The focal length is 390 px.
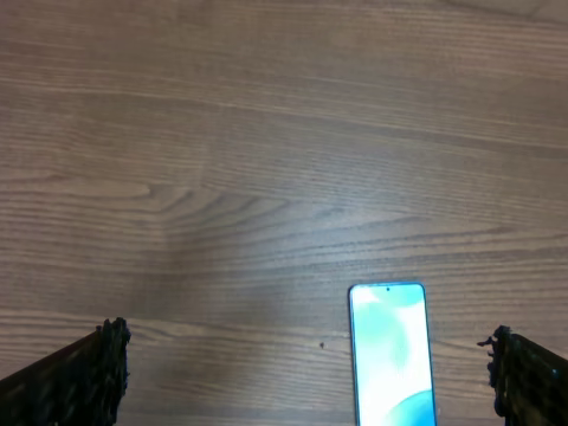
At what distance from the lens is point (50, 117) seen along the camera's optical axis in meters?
0.38

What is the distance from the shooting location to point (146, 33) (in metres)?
0.40

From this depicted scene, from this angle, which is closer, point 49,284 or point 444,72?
point 49,284

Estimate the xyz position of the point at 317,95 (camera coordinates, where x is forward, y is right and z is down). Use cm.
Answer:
(40.1, 3.6, -12.3)

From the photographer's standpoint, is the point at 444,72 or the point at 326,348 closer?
the point at 326,348

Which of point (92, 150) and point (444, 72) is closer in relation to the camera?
point (92, 150)

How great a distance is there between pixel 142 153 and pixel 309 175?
16.2 cm

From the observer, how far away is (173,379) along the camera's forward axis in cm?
34.7

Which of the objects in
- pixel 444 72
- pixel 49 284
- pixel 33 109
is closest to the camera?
pixel 49 284

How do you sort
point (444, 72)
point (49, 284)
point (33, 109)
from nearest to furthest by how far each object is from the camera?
point (49, 284) < point (33, 109) < point (444, 72)

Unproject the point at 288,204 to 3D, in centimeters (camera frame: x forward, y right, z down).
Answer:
(38.0, 0.5, -0.9)

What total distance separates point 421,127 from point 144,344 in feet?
1.14

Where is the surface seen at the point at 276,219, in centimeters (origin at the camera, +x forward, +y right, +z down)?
(37.7, -0.7, 0.6)

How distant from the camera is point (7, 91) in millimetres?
379

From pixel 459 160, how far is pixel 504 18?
0.623ft

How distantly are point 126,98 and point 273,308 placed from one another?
0.813 feet

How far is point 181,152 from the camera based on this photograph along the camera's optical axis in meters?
0.38

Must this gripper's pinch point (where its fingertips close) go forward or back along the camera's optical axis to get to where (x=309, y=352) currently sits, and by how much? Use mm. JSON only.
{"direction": "forward", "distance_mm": 264}

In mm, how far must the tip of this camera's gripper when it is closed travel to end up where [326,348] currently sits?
283

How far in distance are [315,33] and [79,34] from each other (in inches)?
9.29

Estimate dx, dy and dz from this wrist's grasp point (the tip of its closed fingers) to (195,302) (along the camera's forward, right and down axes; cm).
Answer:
(26.4, -8.6, 4.8)

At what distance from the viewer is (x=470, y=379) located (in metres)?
0.36

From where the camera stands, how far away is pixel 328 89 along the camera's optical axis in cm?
40.2

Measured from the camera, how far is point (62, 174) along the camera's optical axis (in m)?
0.37

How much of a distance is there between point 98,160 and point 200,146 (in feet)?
0.31

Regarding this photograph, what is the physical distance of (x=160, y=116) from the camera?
385mm

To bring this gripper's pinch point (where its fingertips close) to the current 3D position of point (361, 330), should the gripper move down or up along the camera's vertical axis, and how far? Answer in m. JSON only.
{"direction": "down", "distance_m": 0.077}
